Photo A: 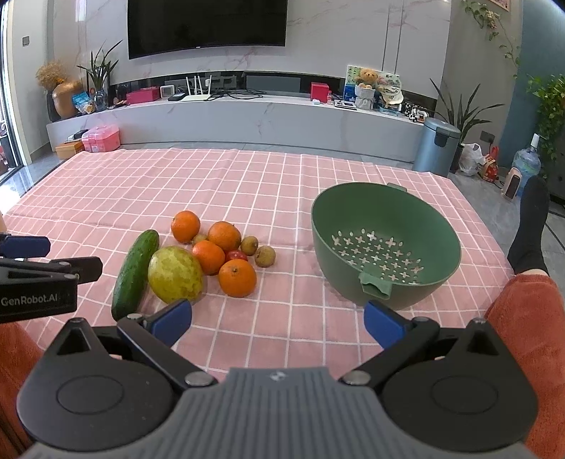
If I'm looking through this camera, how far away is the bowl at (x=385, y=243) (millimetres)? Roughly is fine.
About 391 millimetres
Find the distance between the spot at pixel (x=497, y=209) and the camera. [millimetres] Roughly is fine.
About 1391 millimetres
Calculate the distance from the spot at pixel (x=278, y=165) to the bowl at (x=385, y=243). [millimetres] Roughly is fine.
About 307 millimetres
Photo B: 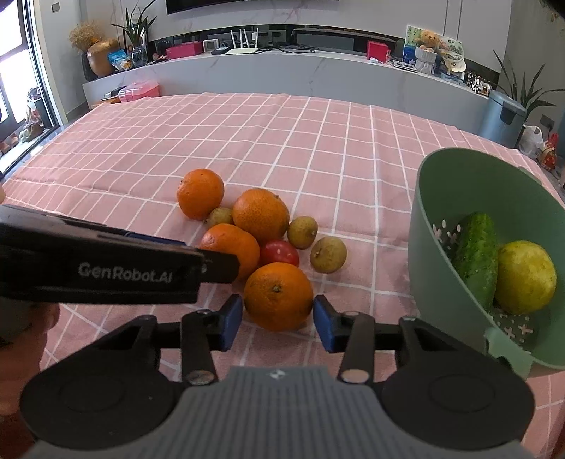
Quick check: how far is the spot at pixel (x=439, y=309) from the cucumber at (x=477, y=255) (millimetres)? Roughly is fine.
About 57 millimetres
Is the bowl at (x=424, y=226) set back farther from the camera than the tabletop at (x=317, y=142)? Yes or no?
No
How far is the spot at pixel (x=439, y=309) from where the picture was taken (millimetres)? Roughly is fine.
About 120 millimetres
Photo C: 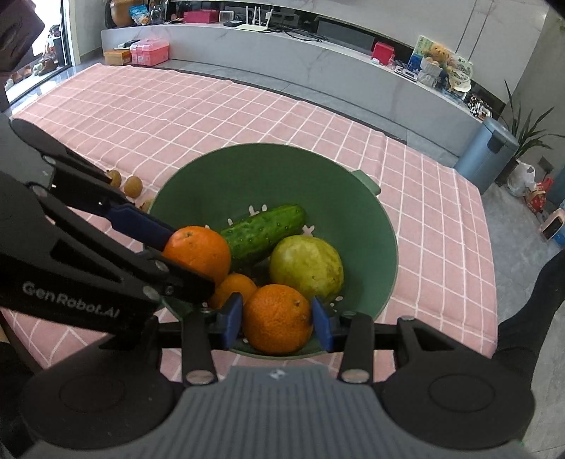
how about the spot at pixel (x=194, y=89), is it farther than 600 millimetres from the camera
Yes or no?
No
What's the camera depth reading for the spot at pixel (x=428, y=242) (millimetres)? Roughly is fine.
About 316 millimetres
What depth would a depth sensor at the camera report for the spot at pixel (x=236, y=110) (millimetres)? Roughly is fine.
About 428 millimetres
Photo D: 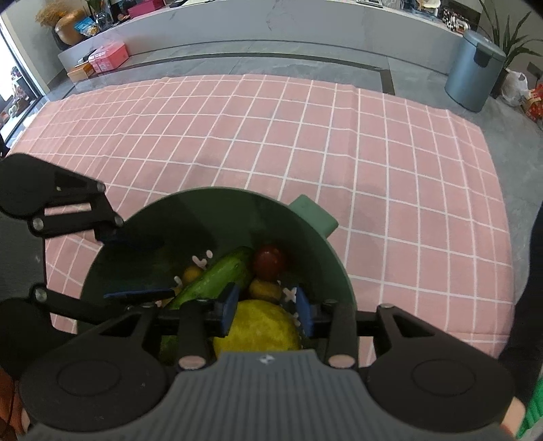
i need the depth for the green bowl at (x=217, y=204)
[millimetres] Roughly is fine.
About 182 millimetres
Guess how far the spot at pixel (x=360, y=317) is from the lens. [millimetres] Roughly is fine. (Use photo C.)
About 97 millimetres
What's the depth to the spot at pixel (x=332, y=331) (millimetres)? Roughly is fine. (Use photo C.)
About 98 millimetres
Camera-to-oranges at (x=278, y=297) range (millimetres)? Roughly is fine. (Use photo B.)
About 148 millimetres
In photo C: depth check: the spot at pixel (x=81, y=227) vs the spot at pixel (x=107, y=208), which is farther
The spot at pixel (x=107, y=208)
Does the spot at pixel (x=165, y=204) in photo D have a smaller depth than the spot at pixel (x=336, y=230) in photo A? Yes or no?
Yes
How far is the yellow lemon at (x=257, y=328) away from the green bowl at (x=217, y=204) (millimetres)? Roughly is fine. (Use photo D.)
About 91 millimetres
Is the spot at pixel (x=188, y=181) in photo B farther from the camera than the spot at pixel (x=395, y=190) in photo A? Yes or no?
No
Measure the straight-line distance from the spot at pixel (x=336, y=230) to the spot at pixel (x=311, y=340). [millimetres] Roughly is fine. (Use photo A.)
About 174 millimetres
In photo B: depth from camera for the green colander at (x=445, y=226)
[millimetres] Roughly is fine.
About 217 millimetres
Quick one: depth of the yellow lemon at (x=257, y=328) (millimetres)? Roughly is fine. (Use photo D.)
About 148 millimetres
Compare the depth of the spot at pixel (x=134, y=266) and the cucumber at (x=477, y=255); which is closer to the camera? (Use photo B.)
The spot at pixel (x=134, y=266)
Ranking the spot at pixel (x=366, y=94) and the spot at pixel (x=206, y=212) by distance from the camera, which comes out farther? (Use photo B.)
The spot at pixel (x=366, y=94)
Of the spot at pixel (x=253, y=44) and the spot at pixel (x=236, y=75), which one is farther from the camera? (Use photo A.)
The spot at pixel (x=236, y=75)
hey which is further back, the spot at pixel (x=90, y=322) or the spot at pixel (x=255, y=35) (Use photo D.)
The spot at pixel (x=255, y=35)
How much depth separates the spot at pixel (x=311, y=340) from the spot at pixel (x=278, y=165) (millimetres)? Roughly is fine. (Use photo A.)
About 324 millimetres
